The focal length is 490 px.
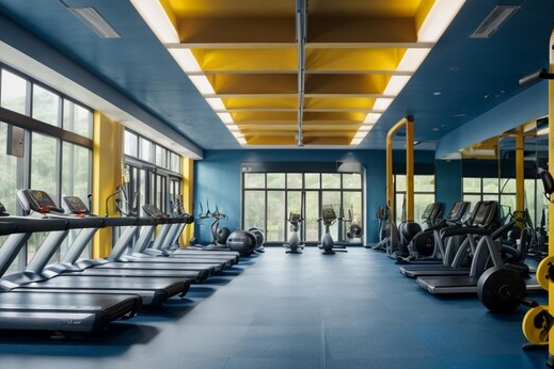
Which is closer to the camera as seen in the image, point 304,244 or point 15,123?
point 15,123

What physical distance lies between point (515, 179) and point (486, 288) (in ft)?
19.4

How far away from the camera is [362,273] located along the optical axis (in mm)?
8324

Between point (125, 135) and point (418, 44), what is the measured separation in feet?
23.4

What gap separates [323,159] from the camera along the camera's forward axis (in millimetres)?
15353

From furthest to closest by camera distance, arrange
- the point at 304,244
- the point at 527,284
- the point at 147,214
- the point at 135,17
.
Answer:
the point at 304,244 > the point at 147,214 > the point at 527,284 > the point at 135,17

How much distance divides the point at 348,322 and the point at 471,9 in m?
3.30

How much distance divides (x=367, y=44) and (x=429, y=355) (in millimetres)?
3662

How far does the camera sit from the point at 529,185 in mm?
9746

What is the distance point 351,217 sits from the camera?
14.0m

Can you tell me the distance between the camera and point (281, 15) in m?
5.77

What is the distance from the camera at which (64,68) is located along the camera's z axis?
21.6ft

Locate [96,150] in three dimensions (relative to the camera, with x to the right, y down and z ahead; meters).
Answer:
(-3.32, -0.62, 9.11)

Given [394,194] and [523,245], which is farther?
[394,194]

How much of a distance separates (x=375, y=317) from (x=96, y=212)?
611 cm

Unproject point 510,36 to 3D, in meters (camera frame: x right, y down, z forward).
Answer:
(2.67, -1.69, 5.43)

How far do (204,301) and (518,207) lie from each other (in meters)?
6.82

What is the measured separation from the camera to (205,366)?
132 inches

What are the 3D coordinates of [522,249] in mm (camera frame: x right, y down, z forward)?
(3851, 1013, 7461)

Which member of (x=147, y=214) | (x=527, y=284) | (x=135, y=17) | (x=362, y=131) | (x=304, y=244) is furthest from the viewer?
(x=304, y=244)

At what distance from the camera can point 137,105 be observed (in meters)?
9.49

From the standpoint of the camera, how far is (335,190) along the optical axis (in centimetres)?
1535

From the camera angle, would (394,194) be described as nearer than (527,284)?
No
